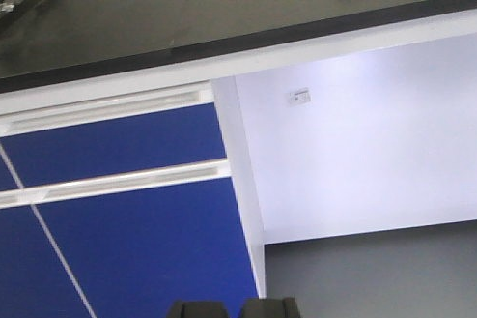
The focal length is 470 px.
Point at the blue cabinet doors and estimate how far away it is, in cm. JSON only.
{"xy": [128, 260], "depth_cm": 100.2}
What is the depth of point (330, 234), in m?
1.38
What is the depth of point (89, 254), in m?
1.00
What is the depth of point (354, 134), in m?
1.18
